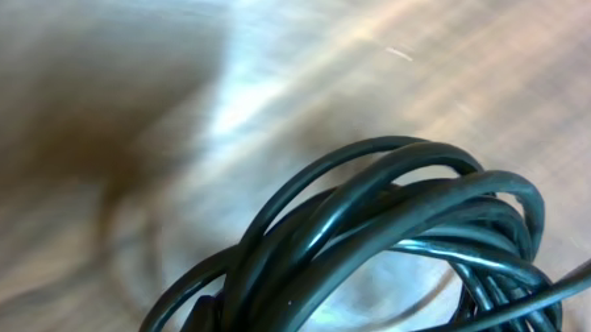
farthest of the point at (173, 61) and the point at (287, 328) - The point at (173, 61)
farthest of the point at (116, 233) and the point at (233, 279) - The point at (116, 233)
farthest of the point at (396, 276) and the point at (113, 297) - The point at (396, 276)
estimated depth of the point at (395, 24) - 5 inches
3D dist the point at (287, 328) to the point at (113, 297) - 3 inches
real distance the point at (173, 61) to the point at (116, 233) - 2 inches
